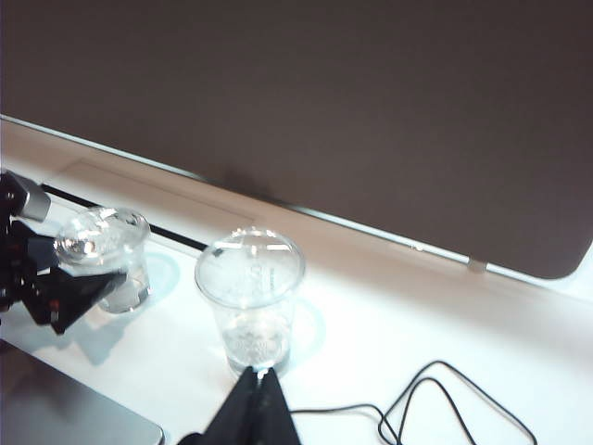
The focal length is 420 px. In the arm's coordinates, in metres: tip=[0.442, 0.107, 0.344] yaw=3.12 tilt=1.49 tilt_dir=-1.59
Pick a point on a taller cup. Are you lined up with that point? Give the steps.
Taller cup: pixel (249, 298)
Spot straight below the gripper: below the picture
Offset right in the picture: about -0.033 m
Offset up in the picture: about 0.182 m
Picture right, in the arm's axes = (cos(yaw), sin(yaw)) = (cos(3.12), sin(3.12)) = (-1.000, 0.022)
Picture up, in the arm's axes = (-sin(yaw), cos(yaw)) = (-0.022, -1.000)
Move = offset right * picture right + offset up * picture up = -0.033 * (-1.000, 0.022) + 0.182 * (-0.022, -1.000) = (0.029, -0.183) m
Goal = tip + move = (0.442, 0.107) + (0.029, -0.183) = (0.471, -0.076) m
Length of the move = sqrt(0.029^2 + (-0.183)^2) = 0.185 m
Lined up (within 0.02 m)? 0.185 >= 0.02, so no
